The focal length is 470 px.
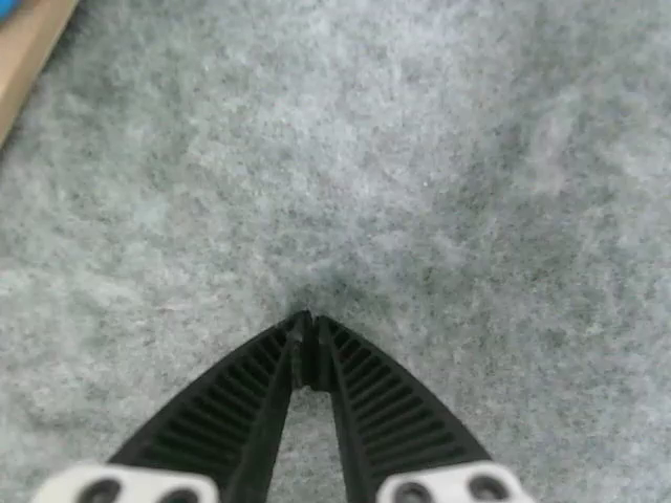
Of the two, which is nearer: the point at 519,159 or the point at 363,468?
the point at 363,468

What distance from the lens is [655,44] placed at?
0.398 ft

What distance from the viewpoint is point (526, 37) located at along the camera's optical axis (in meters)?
0.119

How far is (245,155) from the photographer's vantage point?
116 mm

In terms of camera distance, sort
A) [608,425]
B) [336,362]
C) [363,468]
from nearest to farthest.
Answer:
1. [363,468]
2. [336,362]
3. [608,425]

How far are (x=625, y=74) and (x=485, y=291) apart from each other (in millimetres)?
66

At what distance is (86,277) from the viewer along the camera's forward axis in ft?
0.375

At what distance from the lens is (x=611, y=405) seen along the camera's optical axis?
132 millimetres

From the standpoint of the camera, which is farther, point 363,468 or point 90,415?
point 90,415

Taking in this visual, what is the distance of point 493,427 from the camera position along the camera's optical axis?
0.424 feet

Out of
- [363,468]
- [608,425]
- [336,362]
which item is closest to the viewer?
[363,468]

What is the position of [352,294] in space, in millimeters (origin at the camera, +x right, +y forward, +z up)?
(2, 121, -11)

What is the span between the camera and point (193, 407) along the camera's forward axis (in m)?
0.088

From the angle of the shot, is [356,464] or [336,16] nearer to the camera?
[356,464]

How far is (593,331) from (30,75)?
153 millimetres

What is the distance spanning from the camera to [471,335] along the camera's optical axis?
0.125 metres

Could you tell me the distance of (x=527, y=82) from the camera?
120 mm

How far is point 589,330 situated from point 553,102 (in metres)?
0.061

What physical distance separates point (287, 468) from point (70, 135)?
0.098 meters

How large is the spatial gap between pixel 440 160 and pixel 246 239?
0.173 feet

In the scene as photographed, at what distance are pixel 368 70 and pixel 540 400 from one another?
0.323ft

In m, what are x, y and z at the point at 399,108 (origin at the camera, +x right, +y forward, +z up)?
(0.014, 0.118, 0.036)

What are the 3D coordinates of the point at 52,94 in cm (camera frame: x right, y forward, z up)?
(-6.8, 10.9, 3.6)
